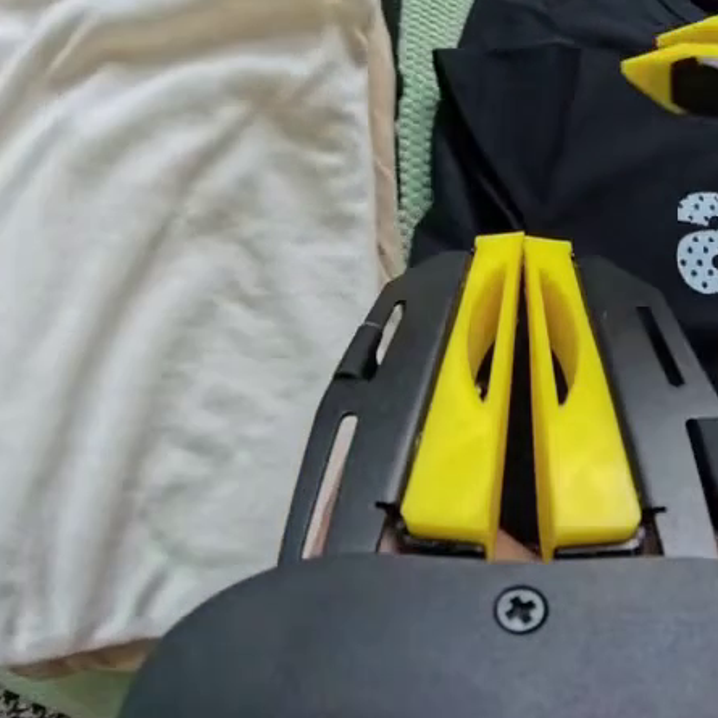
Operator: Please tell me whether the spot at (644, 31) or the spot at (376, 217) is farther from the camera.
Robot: the spot at (644, 31)
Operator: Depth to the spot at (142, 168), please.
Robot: 166 mm
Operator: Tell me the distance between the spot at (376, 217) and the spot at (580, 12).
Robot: 267 mm
